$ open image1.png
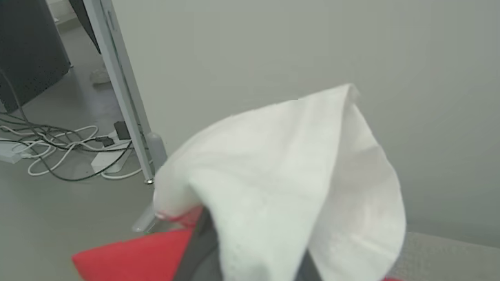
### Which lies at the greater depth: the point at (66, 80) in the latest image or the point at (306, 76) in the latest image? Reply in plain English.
the point at (66, 80) in the latest image

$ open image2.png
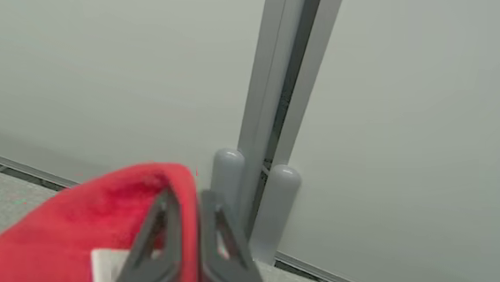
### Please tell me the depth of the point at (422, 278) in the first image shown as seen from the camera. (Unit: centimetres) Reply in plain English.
The camera is 28.3 centimetres from the point at (422, 278) in the first image shown.

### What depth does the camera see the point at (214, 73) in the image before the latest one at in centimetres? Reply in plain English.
Approximately 63.7 centimetres.

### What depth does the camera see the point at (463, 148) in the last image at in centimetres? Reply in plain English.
About 45.5 centimetres.

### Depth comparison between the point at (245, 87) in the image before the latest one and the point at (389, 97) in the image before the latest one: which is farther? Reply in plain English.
I'd go with the point at (245, 87) in the image before the latest one.

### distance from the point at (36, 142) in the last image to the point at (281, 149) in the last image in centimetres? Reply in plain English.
37.8 centimetres or so.

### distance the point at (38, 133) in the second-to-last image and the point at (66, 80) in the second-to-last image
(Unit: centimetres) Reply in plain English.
About 58.9 centimetres.

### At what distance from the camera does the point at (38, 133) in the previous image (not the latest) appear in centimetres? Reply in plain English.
About 136.3 centimetres.

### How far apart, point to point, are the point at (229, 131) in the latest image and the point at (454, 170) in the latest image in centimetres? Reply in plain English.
It's about 24.3 centimetres.

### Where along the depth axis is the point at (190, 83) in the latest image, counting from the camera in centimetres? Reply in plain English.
Maybe 49.3 centimetres.

